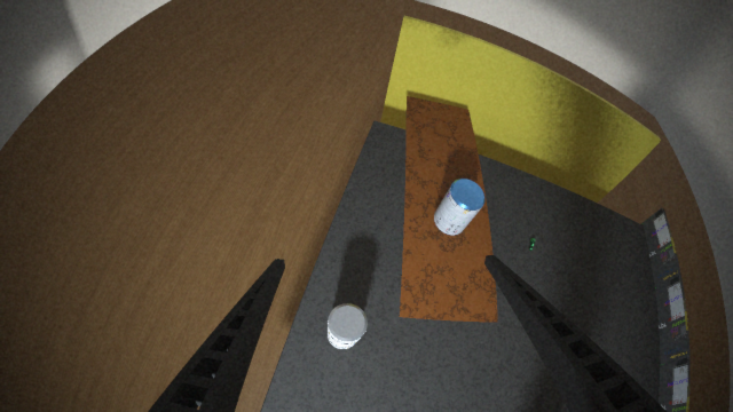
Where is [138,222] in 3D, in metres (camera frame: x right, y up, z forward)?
(-1.377, -0.100, 1.422)

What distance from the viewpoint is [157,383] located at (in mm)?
999

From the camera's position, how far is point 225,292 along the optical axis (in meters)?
1.32

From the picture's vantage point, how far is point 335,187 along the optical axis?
173.6cm

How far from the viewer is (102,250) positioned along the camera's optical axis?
1.28m

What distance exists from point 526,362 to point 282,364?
0.47 m

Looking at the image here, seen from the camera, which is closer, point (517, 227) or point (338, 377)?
point (338, 377)

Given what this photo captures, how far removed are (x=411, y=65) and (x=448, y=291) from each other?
0.70m

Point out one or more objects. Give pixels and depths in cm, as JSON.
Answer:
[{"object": "can", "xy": [346, 325], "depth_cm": 36.8}]

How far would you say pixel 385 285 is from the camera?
54.2cm

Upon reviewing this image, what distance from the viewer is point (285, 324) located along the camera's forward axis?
4.213 ft

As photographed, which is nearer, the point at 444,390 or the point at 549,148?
the point at 444,390

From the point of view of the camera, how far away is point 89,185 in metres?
1.48

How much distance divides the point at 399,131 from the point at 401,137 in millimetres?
26

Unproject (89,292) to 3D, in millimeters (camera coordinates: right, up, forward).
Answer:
(-1598, -500, 1136)

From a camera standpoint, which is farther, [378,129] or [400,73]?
[400,73]

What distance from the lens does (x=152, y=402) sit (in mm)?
942

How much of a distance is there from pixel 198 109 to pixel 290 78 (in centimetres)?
79.7
